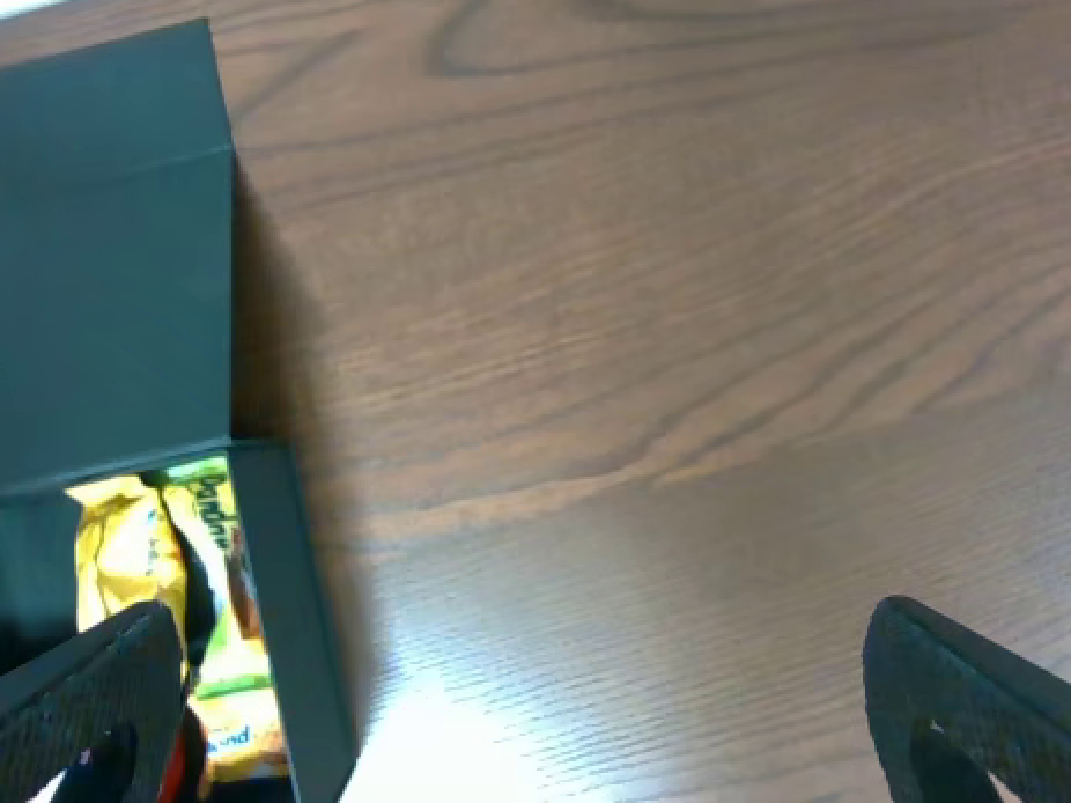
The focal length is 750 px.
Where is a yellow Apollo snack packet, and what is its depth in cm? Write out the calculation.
Position in the image: (130, 561)
Edges: (78, 566), (181, 559)
Size in pixels = √((181 − 78)² + (566 − 559)²) = 103 px
Physical size ≈ 5.0 cm
Depth = focal length × physical size ÷ size in pixels = 750 × 5.0 ÷ 103 = 36.4 cm
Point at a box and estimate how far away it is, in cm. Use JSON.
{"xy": [38, 382], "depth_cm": 35.5}
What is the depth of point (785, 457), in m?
0.402
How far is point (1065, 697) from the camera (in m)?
0.067
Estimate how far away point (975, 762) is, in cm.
7.2
